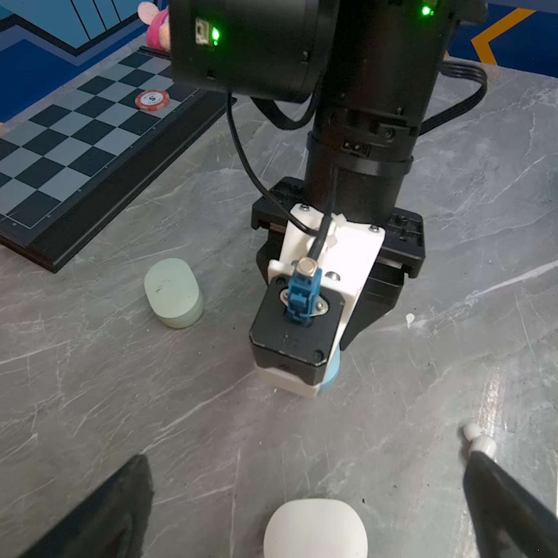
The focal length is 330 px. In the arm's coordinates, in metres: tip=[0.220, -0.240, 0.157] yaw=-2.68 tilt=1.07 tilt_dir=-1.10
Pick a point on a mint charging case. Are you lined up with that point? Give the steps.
Mint charging case: pixel (173, 293)
Spot straight below the gripper: (310, 501)
Gap right in the picture ≈ -0.109 m
Gap up in the picture ≈ 0.137 m
Picture right, in the arm's axes = (cos(yaw), sin(yaw)) = (cos(-2.68), sin(-2.68)) = (-0.895, -0.445)
Picture up, in the arm's axes = (-sin(yaw), cos(yaw)) = (0.445, -0.895)
Move = gap right · picture right + gap up · picture up = -0.109 · (-0.895, -0.445) + 0.137 · (0.445, -0.895) = (0.159, -0.074) m
New position = tip + move = (0.220, -0.240) + (0.159, -0.074) = (0.379, -0.314) m
Length of the move = √(0.159² + (-0.074)²) = 0.175 m
Lined up (within 0.02 m)? 0.175 ≥ 0.02, so no
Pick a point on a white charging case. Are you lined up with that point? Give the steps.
White charging case: pixel (316, 539)
Spot straight below the gripper: (310, 501)
Gap right in the picture ≈ 0.004 m
Gap up in the picture ≈ -0.017 m
Picture right, in the arm's axes = (cos(yaw), sin(yaw)) = (cos(-2.68), sin(-2.68)) = (-0.895, -0.445)
Picture up, in the arm's axes = (-sin(yaw), cos(yaw)) = (0.445, -0.895)
Move = gap right · picture right + gap up · picture up = 0.004 · (-0.895, -0.445) + (-0.017) · (0.445, -0.895) = (-0.011, 0.013) m
New position = tip + move = (0.220, -0.240) + (-0.011, 0.013) = (0.209, -0.227) m
Length of the move = √((-0.011)² + 0.013²) = 0.017 m
Lined up (within 0.02 m)? 0.017 < 0.02, so yes
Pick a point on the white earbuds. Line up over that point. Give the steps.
White earbuds: pixel (477, 440)
Spot straight below the gripper: (310, 501)
Gap right in the picture ≈ 0.115 m
Gap up in the picture ≈ 0.032 m
Picture right, in the arm's axes = (cos(yaw), sin(yaw)) = (cos(-2.68), sin(-2.68)) = (-0.895, -0.445)
Picture up, in the arm's axes = (-sin(yaw), cos(yaw)) = (0.445, -0.895)
Move = gap right · picture right + gap up · picture up = 0.115 · (-0.895, -0.445) + 0.032 · (0.445, -0.895) = (-0.089, -0.080) m
New position = tip + move = (0.220, -0.240) + (-0.089, -0.080) = (0.131, -0.320) m
Length of the move = √((-0.089)² + (-0.080)²) = 0.120 m
Lined up before the move (within 0.02 m)? 0.120 ≥ 0.02, so no
